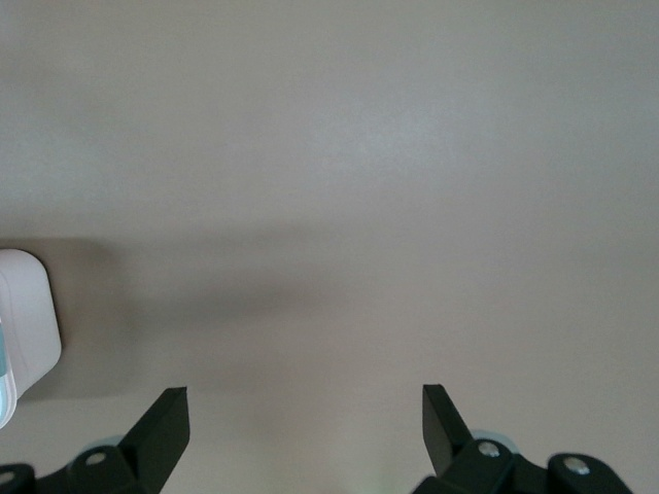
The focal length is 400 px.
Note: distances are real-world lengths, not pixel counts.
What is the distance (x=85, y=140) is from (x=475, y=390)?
0.699 meters

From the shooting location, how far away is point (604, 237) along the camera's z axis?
1.955 ft

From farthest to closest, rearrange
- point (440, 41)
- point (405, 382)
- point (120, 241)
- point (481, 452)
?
point (405, 382)
point (120, 241)
point (440, 41)
point (481, 452)

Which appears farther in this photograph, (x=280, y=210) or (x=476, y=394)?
(x=476, y=394)

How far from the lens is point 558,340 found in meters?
0.624

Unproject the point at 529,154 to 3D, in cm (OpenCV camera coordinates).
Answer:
(28.7, -13.6, 57.4)

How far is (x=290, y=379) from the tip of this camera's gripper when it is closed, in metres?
0.491

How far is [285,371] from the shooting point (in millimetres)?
627

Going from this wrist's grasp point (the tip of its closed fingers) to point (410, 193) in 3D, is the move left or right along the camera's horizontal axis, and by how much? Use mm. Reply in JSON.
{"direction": "right", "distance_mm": 125}

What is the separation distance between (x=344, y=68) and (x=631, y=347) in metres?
0.618

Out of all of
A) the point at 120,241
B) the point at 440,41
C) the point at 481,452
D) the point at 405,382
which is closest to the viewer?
the point at 481,452

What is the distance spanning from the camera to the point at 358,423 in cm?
64.4

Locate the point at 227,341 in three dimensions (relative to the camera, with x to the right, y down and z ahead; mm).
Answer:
(-163, 144, 617)

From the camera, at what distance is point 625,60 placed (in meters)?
0.552

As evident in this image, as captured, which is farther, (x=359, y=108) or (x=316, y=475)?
(x=316, y=475)

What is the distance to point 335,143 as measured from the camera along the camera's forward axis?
0.569 metres

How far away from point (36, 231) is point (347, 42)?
0.527 meters

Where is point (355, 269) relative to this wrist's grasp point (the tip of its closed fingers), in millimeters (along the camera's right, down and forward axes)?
(46, -29, 437)

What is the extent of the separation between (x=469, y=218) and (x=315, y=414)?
39.0cm

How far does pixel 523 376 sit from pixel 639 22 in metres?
0.536

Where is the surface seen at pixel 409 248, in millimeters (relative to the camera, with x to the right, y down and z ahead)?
(115, 0, 596)

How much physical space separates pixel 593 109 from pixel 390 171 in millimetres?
302

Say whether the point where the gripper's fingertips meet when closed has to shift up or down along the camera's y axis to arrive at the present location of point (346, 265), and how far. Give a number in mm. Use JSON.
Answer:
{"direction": "up", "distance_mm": 35}

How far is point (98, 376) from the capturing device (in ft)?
2.044

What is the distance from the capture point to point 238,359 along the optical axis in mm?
623

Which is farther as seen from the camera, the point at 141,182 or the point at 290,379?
the point at 290,379

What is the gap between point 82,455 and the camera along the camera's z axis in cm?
11.2
